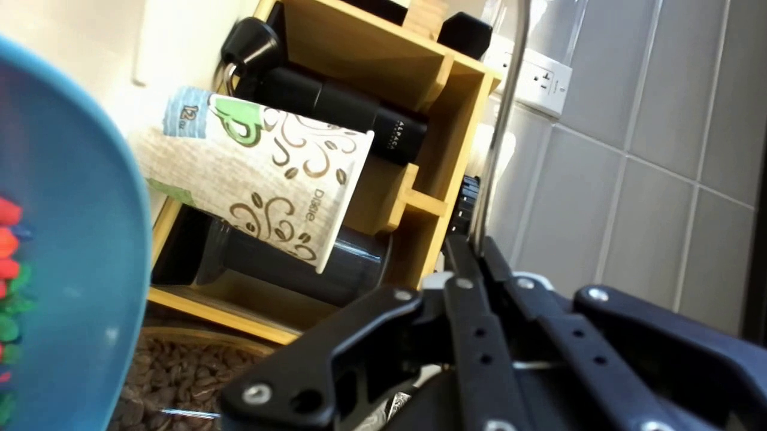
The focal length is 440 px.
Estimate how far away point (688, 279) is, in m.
0.518
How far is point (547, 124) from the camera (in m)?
0.519
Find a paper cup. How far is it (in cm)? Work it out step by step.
Position in the image: (259, 165)
Edges: (142, 126), (348, 203)
Size in the image = √((348 − 142)² + (203 − 126)²) = 220 px
Physical size ≈ 10.8 cm
Distance = focal length × physical size ÷ size in the image = 440 × 10.8 ÷ 220 = 21.6 cm
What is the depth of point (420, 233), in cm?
34.1
